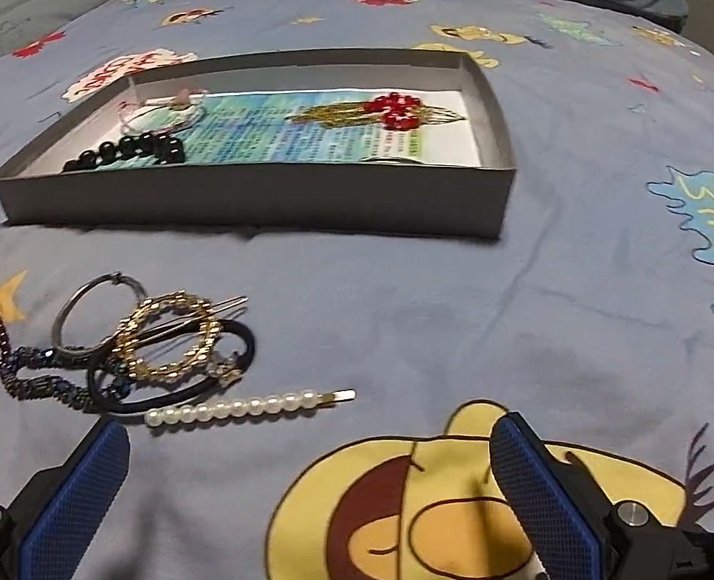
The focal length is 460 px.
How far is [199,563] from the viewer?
0.361ft

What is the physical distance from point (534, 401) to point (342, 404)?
0.064 metres

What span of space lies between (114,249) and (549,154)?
257mm

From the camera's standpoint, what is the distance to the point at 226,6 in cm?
68.8

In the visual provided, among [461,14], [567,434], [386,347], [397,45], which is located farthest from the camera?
[461,14]

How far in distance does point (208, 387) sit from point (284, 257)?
0.224 feet

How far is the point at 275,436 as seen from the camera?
0.446 ft

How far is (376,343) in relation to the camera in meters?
0.157

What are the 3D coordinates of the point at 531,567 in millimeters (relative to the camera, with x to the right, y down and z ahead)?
(53, 78, 106)

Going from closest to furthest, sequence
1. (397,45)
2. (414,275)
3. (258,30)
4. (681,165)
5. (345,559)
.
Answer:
(345,559), (414,275), (681,165), (397,45), (258,30)

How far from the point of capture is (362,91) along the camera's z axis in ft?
1.091

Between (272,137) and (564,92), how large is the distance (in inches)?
10.46

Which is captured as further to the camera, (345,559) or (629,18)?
(629,18)

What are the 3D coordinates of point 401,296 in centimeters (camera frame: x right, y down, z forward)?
(1.7, 0.2, 17.2)

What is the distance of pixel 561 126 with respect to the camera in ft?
0.964

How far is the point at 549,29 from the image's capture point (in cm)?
57.1

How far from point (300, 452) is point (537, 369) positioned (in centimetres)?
8.3

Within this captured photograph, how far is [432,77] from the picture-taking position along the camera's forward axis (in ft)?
1.060

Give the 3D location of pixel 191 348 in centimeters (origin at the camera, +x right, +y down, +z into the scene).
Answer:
(-5.8, 2.1, 15.3)

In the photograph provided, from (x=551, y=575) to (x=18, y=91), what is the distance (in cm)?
68.3

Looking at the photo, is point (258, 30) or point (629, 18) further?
point (629, 18)

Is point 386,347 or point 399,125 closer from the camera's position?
point 386,347

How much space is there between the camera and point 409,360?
5.98 inches
